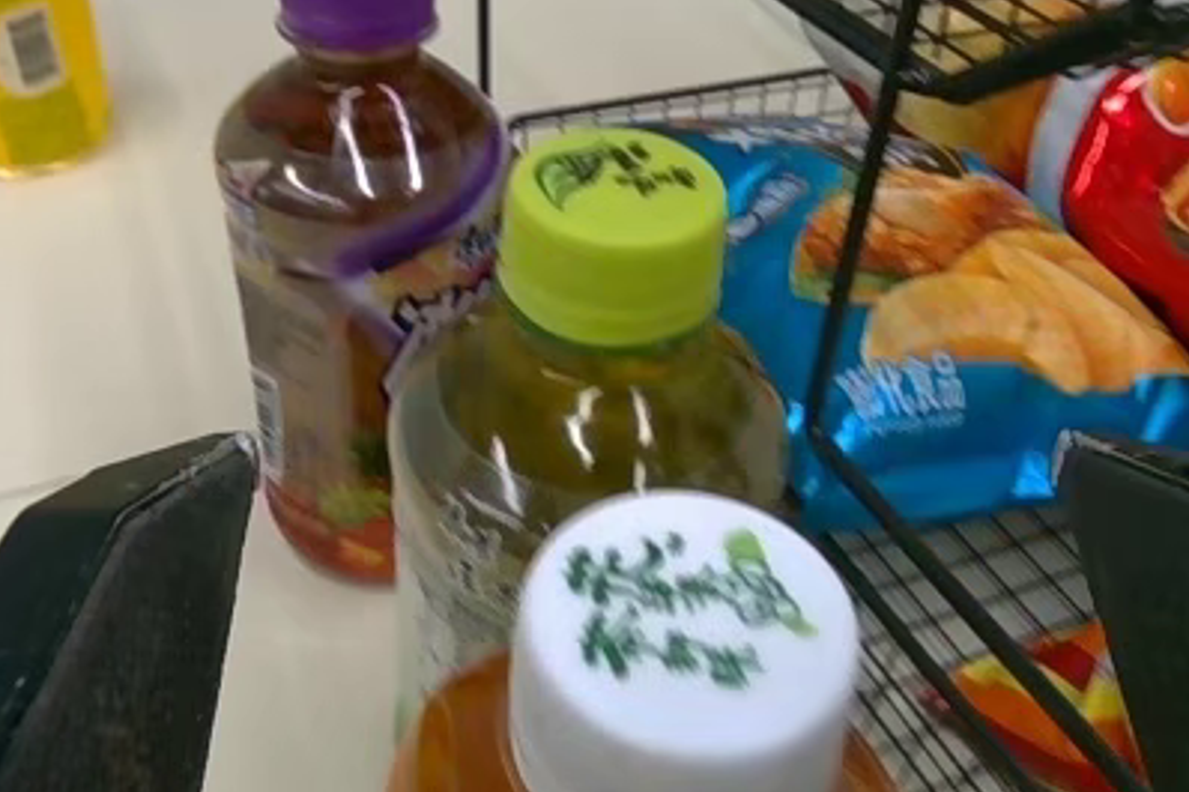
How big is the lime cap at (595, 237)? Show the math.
Real size ~ 2.9 cm
Endpoints: (503, 237), (724, 237)
Size in the image = 724 - 503 = 221 px
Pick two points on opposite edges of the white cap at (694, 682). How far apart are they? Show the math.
Real size ~ 2.6 cm
Endpoints: (512, 659), (850, 702)
Size in the image = sqrt((850 - 512)**2 + (702 - 659)**2) = 341 px
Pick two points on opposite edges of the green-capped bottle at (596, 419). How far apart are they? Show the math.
Real size ~ 6.1 cm
Endpoints: (389, 429), (780, 411)
Size in the image = sqrt((780 - 389)**2 + (429 - 411)**2) = 391 px
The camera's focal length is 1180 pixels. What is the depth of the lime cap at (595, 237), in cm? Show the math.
Depth = focal length * real size / size in the image = 1180 * 2.9 / 221 = 15.5 cm
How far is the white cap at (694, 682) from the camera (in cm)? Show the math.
Depth = focal length * real size / size in the image = 1180 * 2.6 / 341 = 9.0 cm
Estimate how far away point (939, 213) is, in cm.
28.4
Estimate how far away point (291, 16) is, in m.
0.223
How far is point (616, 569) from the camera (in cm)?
9.7
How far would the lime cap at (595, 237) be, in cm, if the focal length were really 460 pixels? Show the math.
Depth = focal length * real size / size in the image = 460 * 2.9 / 221 = 6.0 cm
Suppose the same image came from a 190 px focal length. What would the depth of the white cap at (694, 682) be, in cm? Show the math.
Depth = focal length * real size / size in the image = 190 * 2.6 / 341 = 1.4 cm
